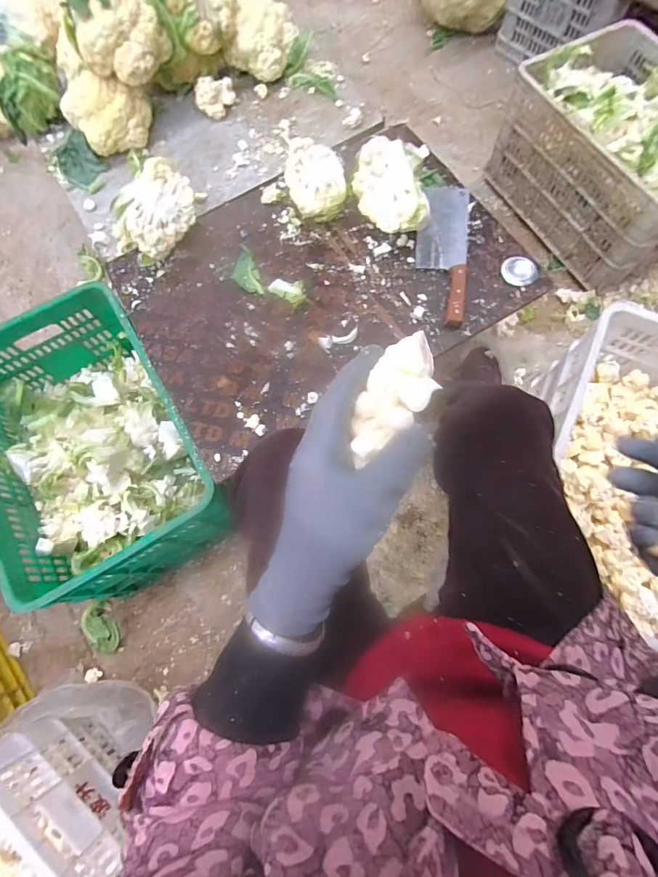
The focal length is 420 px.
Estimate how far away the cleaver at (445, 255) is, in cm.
78.5
